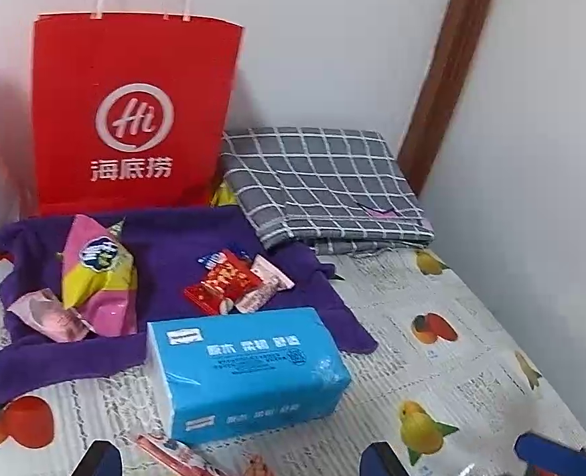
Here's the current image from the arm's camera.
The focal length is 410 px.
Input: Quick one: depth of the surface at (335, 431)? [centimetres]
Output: 33.7 cm.
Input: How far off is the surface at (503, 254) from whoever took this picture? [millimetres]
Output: 721 mm.
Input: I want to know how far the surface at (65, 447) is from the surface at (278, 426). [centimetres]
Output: 17.9 cm.
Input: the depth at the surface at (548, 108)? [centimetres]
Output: 61.1 cm.
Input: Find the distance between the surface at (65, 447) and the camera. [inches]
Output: 9.7 in.
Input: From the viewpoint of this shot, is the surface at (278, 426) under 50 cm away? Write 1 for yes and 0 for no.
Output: 1
